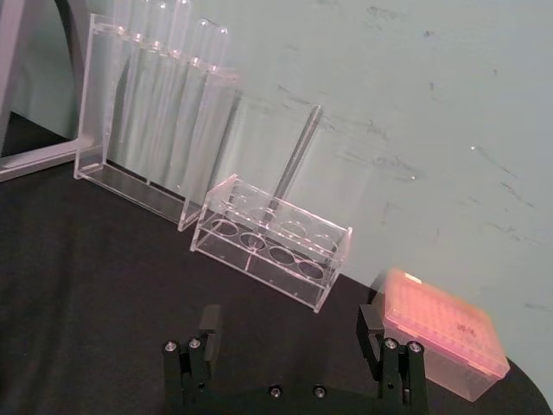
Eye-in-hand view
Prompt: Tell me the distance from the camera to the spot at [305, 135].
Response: 39.2 cm

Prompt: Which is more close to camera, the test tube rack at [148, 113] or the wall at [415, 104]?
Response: the wall

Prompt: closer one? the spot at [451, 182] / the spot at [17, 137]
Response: the spot at [451, 182]

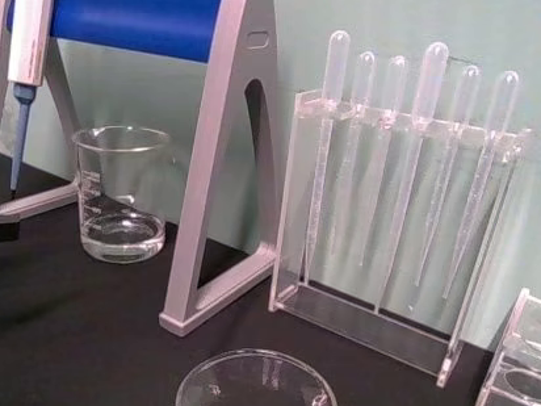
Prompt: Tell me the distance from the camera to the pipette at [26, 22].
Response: 44.9 cm

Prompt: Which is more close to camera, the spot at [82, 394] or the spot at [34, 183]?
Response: the spot at [82, 394]

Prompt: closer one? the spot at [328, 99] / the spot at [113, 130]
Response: the spot at [328, 99]

